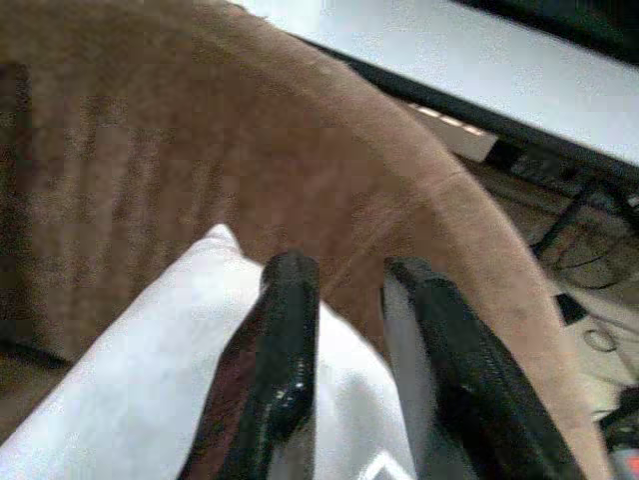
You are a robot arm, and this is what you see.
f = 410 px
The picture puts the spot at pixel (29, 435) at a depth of 20.2 cm.
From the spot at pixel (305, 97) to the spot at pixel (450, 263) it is 17.2 cm.
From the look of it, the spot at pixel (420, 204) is 29.6 cm from the camera.
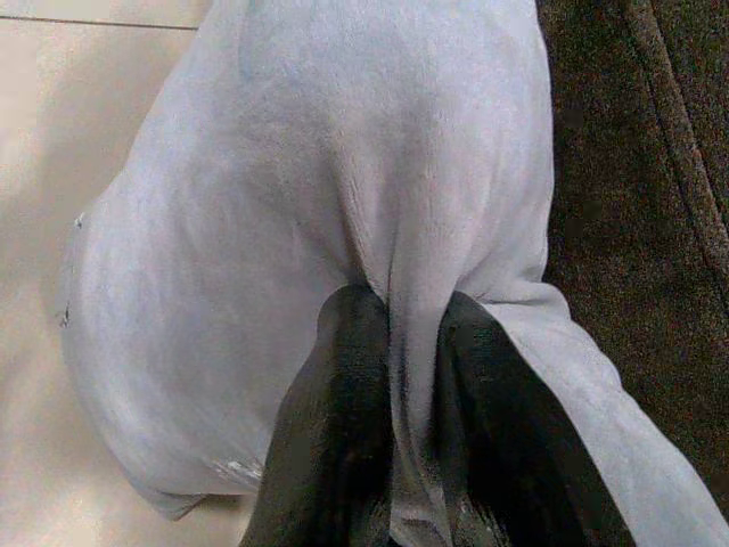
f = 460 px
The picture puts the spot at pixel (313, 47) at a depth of 9.0 cm.
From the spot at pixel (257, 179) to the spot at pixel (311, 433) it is 6.0 cm.
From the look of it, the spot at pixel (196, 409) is 15.0 cm from the camera.
